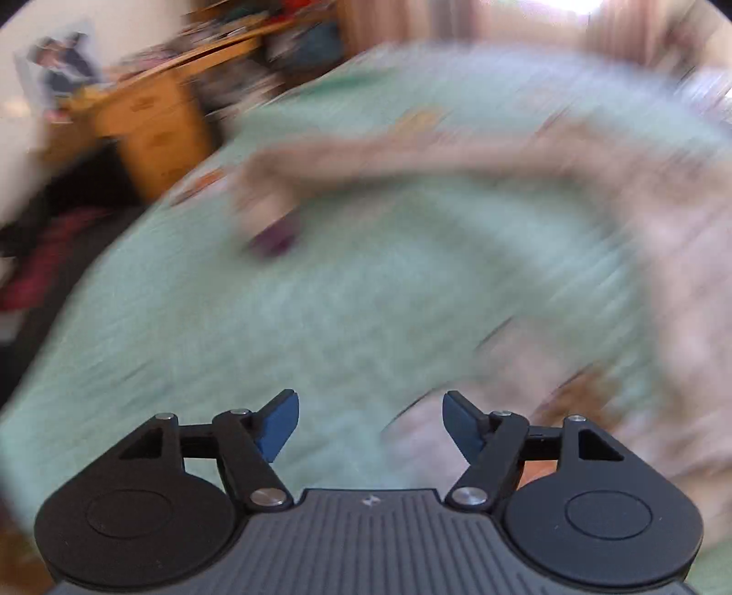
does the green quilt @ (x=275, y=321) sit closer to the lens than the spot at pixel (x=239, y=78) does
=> yes
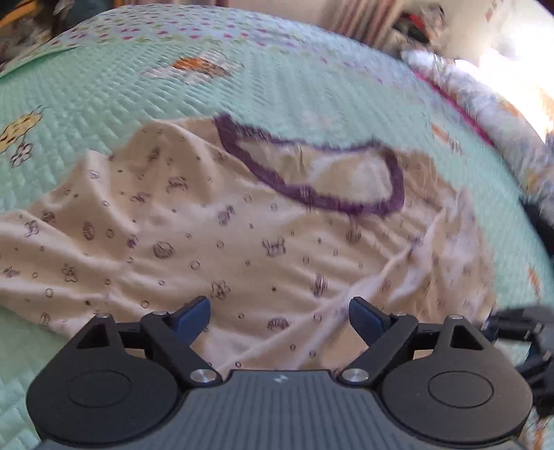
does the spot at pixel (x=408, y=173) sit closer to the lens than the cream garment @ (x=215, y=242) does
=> no
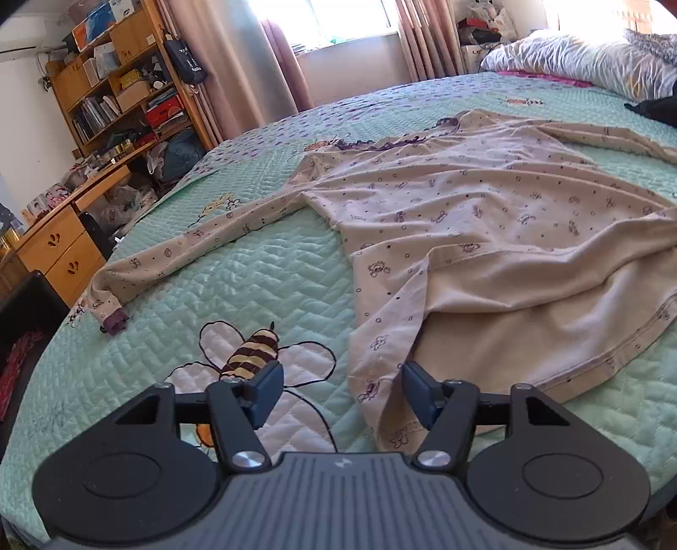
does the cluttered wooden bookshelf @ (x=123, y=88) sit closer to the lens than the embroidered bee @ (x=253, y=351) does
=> no
